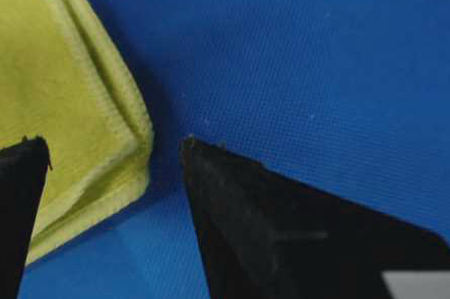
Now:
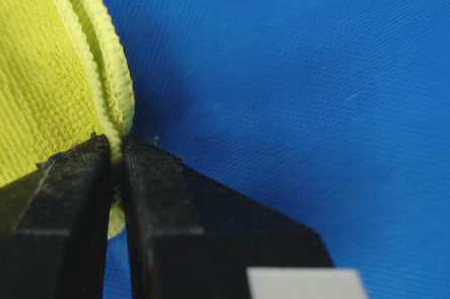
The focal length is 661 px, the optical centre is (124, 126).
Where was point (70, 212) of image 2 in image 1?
on the gripper
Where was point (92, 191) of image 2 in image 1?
on the gripper
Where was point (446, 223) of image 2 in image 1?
hidden
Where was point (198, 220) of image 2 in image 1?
on the gripper
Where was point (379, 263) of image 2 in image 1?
hidden
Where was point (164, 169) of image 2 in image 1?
on the gripper
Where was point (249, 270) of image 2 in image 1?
on the gripper
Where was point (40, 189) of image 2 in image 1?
on the gripper
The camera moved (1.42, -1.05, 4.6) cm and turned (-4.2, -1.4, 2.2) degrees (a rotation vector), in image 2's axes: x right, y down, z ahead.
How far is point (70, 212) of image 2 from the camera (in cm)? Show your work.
In image 1: it moves with the camera, so can't triangulate
Depth by eye ≈ 9.7 cm
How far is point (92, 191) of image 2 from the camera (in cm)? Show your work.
In image 1: it moves with the camera, so can't triangulate
Depth by eye ≈ 10.9 cm
